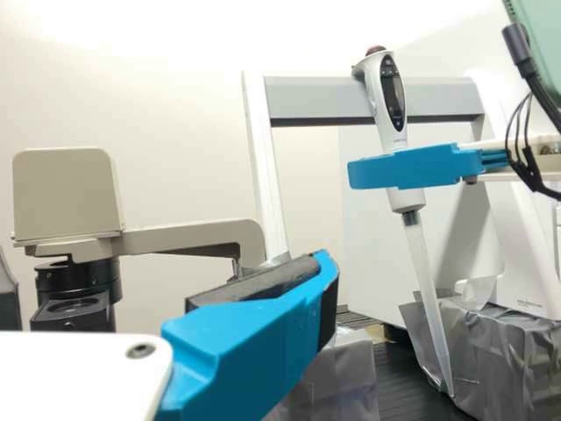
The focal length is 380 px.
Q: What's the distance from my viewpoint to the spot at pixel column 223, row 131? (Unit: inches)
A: Around 44.3 inches.
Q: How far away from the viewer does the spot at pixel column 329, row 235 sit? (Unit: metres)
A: Around 1.233 metres.
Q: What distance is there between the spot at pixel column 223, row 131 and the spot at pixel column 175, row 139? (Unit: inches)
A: Around 5.5 inches.
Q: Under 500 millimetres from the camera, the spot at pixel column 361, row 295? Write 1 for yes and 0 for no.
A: 0
